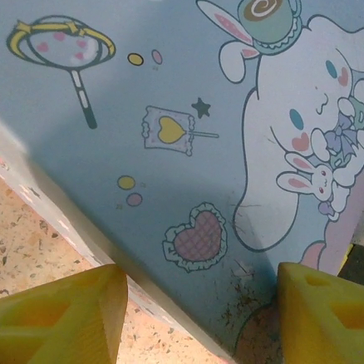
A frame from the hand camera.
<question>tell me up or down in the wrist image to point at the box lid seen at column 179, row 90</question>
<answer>up</answer>
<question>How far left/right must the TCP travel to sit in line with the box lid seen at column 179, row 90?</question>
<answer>left by 0.6 cm</answer>
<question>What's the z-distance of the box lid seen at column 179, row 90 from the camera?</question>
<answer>8.9 cm</answer>
